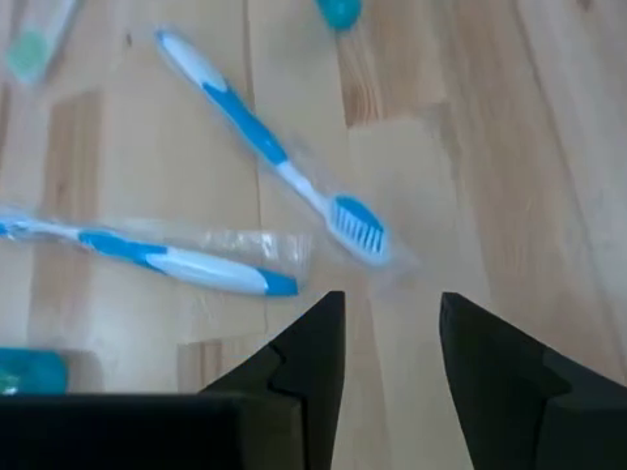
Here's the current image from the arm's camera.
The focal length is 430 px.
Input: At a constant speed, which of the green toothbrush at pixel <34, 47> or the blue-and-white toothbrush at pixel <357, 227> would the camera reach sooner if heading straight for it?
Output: the blue-and-white toothbrush
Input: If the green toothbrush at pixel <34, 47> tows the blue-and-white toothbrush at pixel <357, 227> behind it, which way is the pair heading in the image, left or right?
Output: left
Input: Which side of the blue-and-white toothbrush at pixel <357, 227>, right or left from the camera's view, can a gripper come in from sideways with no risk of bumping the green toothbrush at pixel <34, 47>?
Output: right
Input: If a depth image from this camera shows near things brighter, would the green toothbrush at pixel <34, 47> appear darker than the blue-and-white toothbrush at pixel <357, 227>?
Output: yes
